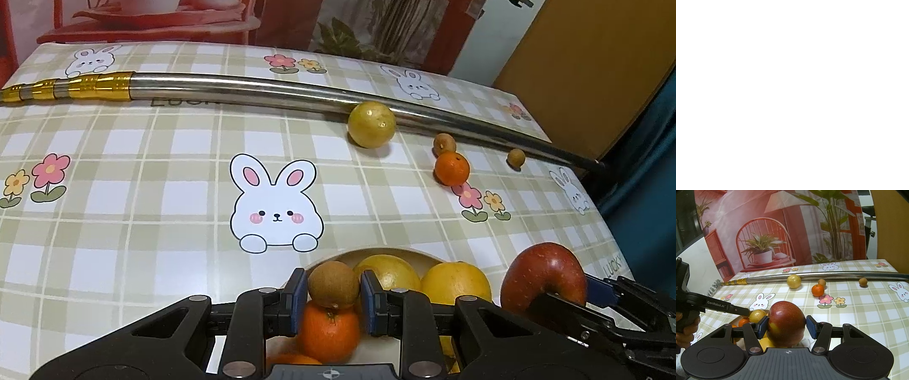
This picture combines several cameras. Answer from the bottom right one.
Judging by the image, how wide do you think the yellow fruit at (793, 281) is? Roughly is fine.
about 5 centimeters
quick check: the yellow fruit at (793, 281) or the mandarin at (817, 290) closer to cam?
the mandarin
